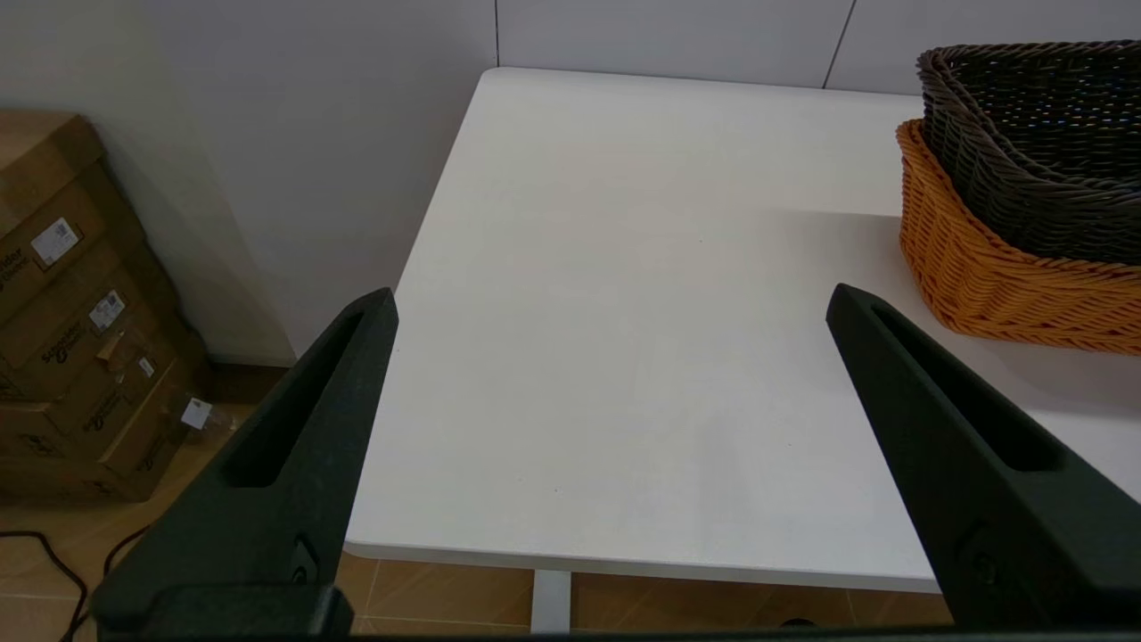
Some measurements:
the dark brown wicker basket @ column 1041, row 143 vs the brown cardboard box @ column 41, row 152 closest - The dark brown wicker basket
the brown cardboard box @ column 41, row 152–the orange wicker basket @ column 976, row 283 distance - 101 cm
